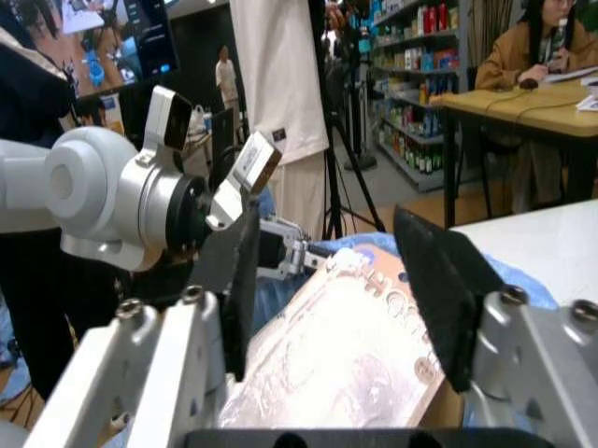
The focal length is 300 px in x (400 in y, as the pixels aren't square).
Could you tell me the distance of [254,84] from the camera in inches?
40.03

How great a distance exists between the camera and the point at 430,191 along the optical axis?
2.804 metres

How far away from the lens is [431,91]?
9.074 feet

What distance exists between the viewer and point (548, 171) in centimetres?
166.8

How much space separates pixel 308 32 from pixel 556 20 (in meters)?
1.485

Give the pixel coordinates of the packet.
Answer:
(347, 364)

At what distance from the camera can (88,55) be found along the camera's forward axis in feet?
5.929

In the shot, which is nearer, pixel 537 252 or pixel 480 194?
pixel 537 252

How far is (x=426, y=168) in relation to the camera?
9.419 ft

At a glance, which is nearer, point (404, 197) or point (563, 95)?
point (563, 95)

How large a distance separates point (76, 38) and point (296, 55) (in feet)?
5.188

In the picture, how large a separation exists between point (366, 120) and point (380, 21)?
3.203 feet

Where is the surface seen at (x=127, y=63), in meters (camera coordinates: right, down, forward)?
(-1.024, -0.729, 1.830)

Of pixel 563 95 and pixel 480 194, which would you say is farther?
pixel 480 194

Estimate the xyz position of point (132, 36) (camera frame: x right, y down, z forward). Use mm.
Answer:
(-973, -834, 1789)

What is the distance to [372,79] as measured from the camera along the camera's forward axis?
459.1cm

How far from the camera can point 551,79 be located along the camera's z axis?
1.565 metres

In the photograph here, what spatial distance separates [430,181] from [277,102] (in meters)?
2.210
